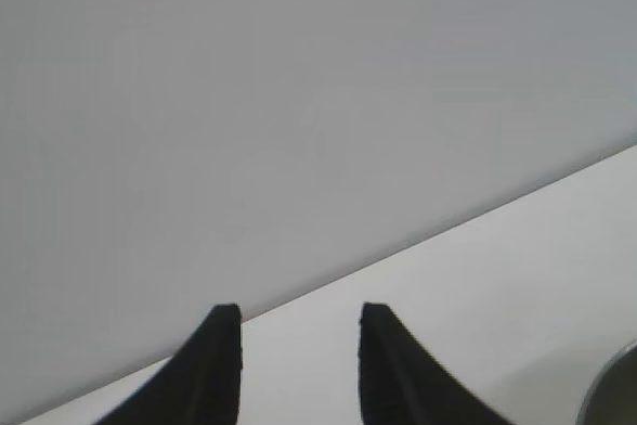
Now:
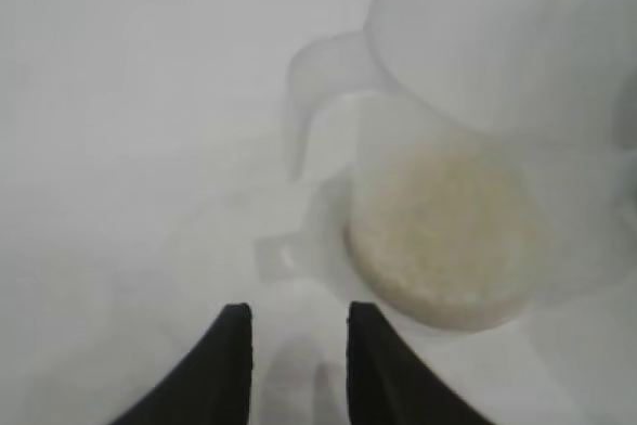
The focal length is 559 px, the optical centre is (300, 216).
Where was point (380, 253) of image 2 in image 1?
out of view
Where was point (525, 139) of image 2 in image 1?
out of view
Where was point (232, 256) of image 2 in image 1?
out of view
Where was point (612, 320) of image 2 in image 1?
out of view
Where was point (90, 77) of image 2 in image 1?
out of view
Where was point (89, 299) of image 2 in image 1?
out of view
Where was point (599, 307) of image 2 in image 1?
out of view
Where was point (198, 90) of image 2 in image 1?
out of view
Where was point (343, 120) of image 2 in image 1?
out of view
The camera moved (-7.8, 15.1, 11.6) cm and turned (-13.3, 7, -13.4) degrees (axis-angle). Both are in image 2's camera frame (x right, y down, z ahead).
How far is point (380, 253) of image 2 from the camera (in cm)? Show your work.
Match in image 1: out of view, so can't triangulate
Depth by eye ~ 16.5 cm
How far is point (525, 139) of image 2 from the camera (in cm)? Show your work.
Match in image 1: out of view, so can't triangulate
Depth by eye ~ 21.9 cm
